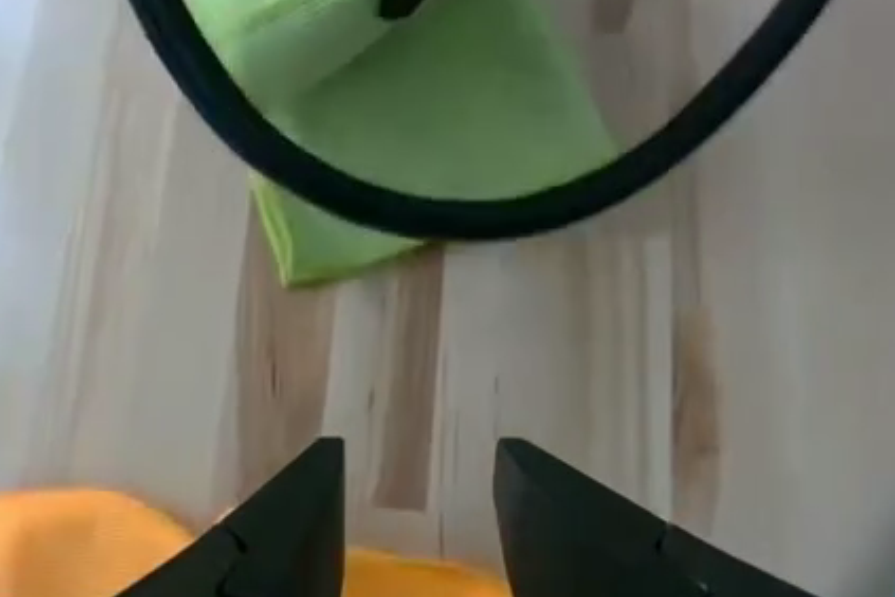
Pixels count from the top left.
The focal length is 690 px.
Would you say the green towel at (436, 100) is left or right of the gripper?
right

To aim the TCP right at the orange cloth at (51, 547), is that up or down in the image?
down

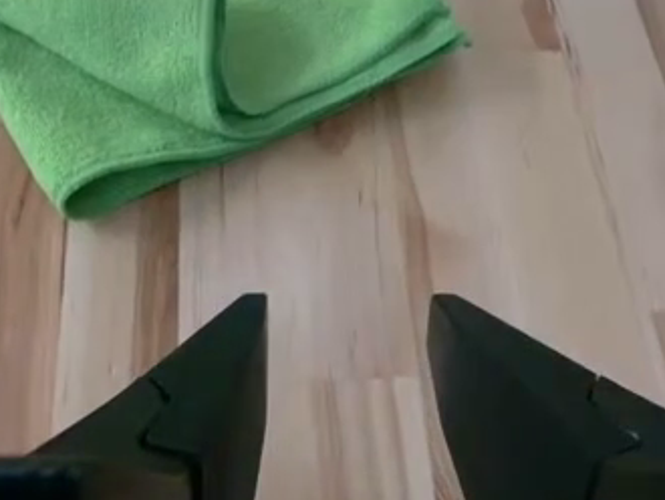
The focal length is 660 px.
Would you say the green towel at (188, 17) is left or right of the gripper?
left

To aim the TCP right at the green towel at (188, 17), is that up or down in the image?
up

